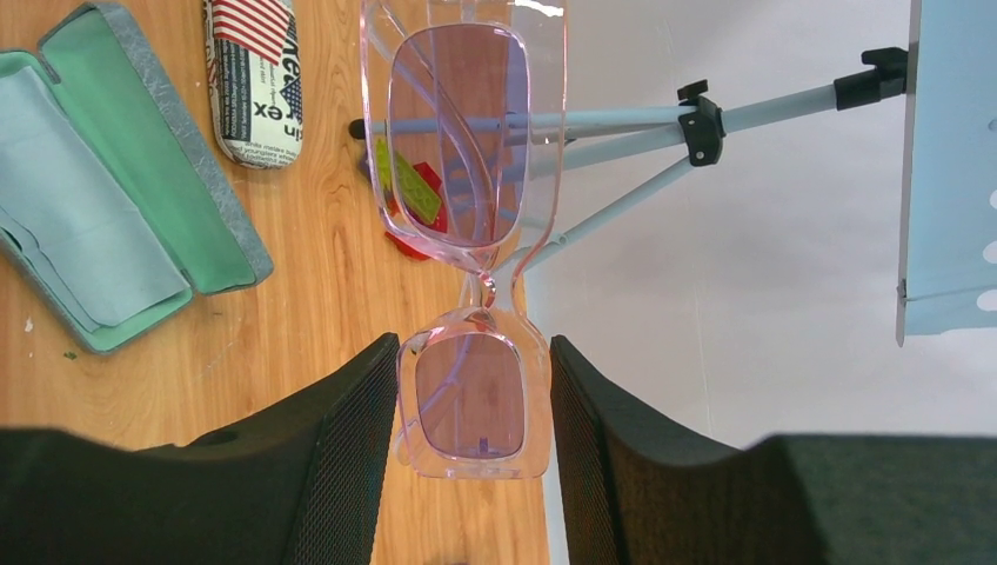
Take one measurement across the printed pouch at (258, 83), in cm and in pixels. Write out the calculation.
Real size ≈ 6.4 cm
Edges: (210, 86), (301, 81)
Apparent size = √((301 − 210)² + (86 − 81)²) = 91 px
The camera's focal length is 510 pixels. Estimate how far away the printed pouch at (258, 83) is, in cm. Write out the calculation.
Distance = focal length × real size / apparent size = 510 × 6.4 / 91 = 35.9 cm
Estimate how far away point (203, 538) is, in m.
0.054
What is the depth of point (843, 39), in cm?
57.9
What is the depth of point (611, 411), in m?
0.089
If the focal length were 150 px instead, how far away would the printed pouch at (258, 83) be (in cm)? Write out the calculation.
Distance = focal length × real size / apparent size = 150 × 6.4 / 91 = 10.5 cm
